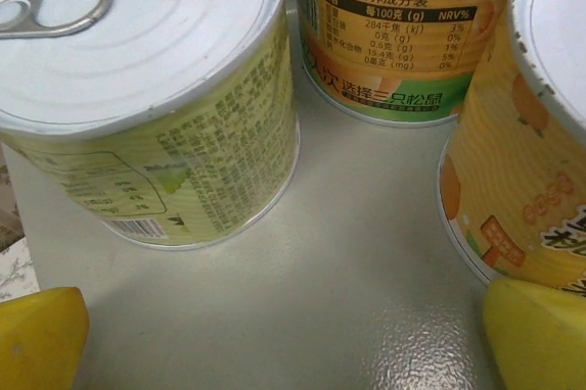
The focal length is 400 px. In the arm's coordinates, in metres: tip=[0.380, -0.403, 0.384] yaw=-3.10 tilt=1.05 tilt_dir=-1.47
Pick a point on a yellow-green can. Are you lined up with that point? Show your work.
Yellow-green can: at (140, 87)
Spot straight below the gripper: (288, 315)
Offset right in the picture ≈ -0.019 m
Offset up in the picture ≈ 0.025 m
Picture right, in the arm's axes = (cos(yaw), sin(yaw)) = (cos(-3.10), sin(-3.10)) = (-0.999, -0.042)
Picture up, in the arm's axes = (-sin(yaw), cos(yaw)) = (0.042, -0.999)
Move = offset right × picture right + offset up × picture up = -0.019 × (-0.999, -0.042) + 0.025 × (0.042, -0.999) = (0.020, -0.024) m
Target = tip + move = (0.380, -0.403) + (0.020, -0.024) = (0.400, -0.427) m
Length of the move = √(0.020² + (-0.024)²) = 0.031 m
Lined up (within 0.02 m)? 0.031 ≥ 0.02, so no
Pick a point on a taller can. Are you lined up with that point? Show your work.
Taller can: at (396, 14)
Spot straight below the gripper: (288, 315)
Offset right in the picture ≈ 0.031 m
Offset up in the picture ≈ 0.056 m
Picture right, in the arm's axes = (cos(yaw), sin(yaw)) = (cos(-3.10), sin(-3.10)) = (-0.999, -0.042)
Picture up, in the arm's axes = (-sin(yaw), cos(yaw)) = (0.042, -0.999)
Move = offset right × picture right + offset up × picture up = 0.031 × (-0.999, -0.042) + 0.056 × (0.042, -0.999) = (-0.029, -0.057) m
Target = tip + move = (0.380, -0.403) + (-0.029, -0.057) = (0.351, -0.460) m
Length of the move = √((-0.029)² + (-0.057)²) = 0.064 m
Lined up (within 0.02 m)? 0.064 ≥ 0.02, so no
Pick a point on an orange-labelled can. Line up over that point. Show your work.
Orange-labelled can: at (535, 127)
Spot straight below the gripper: (288, 315)
Offset right in the picture ≈ 0.046 m
Offset up in the picture ≈ 0.016 m
Picture right, in the arm's axes = (cos(yaw), sin(yaw)) = (cos(-3.10), sin(-3.10)) = (-0.999, -0.042)
Picture up, in the arm's axes = (-sin(yaw), cos(yaw)) = (0.042, -0.999)
Move = offset right × picture right + offset up × picture up = 0.046 × (-0.999, -0.042) + 0.016 × (0.042, -0.999) = (-0.045, -0.018) m
Target = tip + move = (0.380, -0.403) + (-0.045, -0.018) = (0.335, -0.421) m
Length of the move = √((-0.045)² + (-0.018)²) = 0.048 m
Lined up to begin with (within 0.02 m)? 0.048 ≥ 0.02, so no
